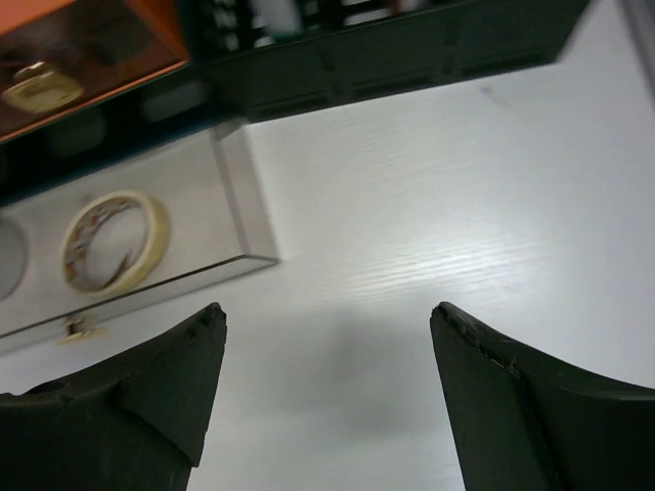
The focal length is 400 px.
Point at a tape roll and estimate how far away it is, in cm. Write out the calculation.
Pixel: (128, 268)
Edges: (65, 235), (165, 252)
Apparent size = sqrt((165 - 65)^2 + (252 - 235)^2) = 101 px
Physical size: about 8.8 cm
Depth = focal length * physical size / apparent size = 400 * 8.8 / 101 = 34.9 cm
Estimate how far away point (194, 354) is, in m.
0.114
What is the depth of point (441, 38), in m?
0.257
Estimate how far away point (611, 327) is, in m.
0.270
